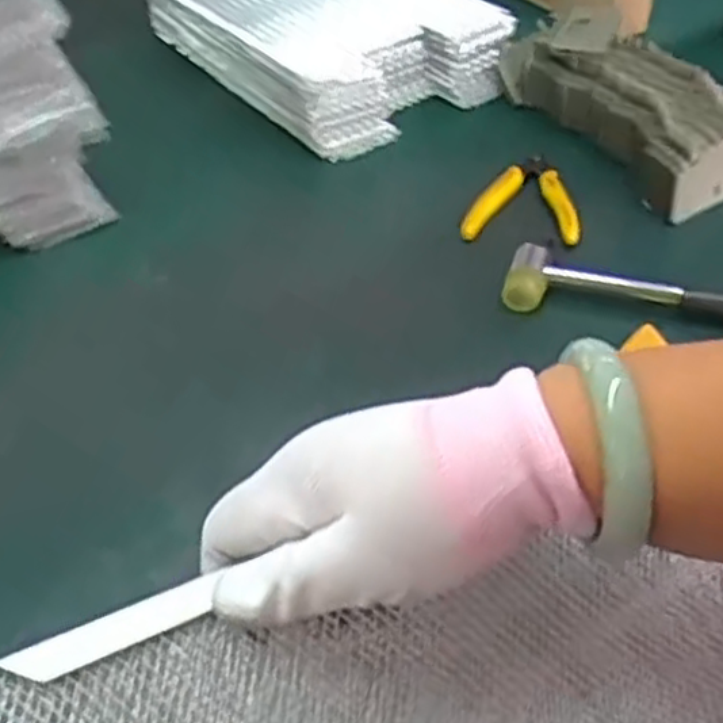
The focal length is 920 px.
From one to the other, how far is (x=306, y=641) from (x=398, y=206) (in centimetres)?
42.4

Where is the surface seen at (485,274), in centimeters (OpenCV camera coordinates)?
(8.4, -5.9, 62.0)

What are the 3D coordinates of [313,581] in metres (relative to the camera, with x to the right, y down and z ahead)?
(-0.015, 0.068, 0.288)

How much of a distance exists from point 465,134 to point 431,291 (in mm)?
183

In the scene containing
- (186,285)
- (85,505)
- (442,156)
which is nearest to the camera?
(85,505)

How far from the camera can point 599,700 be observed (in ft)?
1.124

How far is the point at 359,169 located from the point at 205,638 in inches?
18.88

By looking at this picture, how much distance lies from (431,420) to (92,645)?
0.419ft

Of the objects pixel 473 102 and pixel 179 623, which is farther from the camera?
pixel 473 102

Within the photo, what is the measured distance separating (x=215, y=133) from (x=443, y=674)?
1.797 feet

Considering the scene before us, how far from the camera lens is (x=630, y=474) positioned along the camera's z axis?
287 millimetres

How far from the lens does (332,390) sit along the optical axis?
59.6cm

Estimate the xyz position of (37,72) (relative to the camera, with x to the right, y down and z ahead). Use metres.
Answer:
(-0.210, -0.187, 0.589)

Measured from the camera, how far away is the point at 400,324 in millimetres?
619

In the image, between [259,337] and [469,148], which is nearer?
[259,337]

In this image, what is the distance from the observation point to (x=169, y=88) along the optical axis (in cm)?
80.5

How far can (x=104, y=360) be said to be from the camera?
60.9 centimetres

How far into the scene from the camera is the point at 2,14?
559mm

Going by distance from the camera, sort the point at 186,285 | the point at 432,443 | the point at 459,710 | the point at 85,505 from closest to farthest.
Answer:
the point at 432,443 → the point at 459,710 → the point at 85,505 → the point at 186,285

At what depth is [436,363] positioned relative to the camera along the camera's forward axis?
0.601 m

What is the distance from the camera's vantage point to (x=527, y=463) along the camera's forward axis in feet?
0.922

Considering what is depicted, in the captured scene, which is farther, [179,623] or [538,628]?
[538,628]

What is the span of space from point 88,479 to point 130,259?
16.7cm
